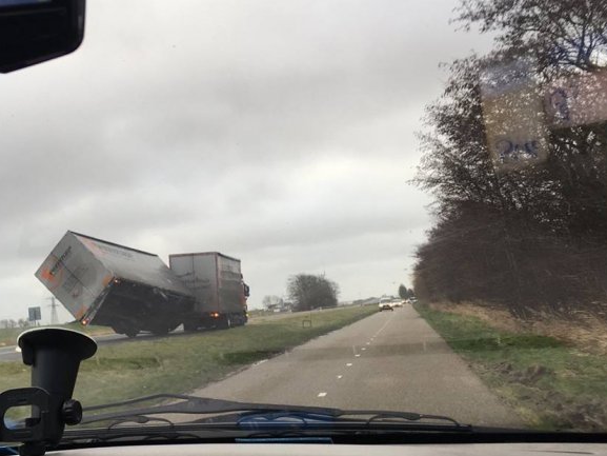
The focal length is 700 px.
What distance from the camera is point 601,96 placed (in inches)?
422

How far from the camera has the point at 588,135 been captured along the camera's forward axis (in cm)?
1159

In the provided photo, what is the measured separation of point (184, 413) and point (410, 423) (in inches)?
68.6

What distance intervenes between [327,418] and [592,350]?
8.30 m

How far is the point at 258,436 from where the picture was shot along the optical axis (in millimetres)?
4530

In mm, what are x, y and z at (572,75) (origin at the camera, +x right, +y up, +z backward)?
(4176, 2365, -10813)

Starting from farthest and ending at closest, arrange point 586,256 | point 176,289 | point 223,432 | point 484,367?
1. point 176,289
2. point 586,256
3. point 484,367
4. point 223,432

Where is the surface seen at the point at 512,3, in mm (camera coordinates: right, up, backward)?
(3152, 3374, -10497)

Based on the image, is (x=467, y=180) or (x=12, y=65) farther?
(x=467, y=180)

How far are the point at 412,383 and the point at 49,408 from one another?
24.9ft

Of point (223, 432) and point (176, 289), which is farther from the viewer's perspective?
point (176, 289)

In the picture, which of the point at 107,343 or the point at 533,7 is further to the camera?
the point at 107,343

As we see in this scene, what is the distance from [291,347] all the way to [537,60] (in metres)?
11.5

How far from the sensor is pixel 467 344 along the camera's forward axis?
49.9 ft

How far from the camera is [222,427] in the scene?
4.78 metres

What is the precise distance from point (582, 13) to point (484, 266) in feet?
31.7

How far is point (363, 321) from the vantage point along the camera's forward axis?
37856 mm

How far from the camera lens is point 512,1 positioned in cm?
1049

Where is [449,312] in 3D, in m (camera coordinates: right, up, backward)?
(7.34, -4.23, -35.00)

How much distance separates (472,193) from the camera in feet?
48.3

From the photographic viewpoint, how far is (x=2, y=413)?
12.0 feet

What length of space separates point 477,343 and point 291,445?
1123cm

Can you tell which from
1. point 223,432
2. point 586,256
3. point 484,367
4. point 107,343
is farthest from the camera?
point 107,343
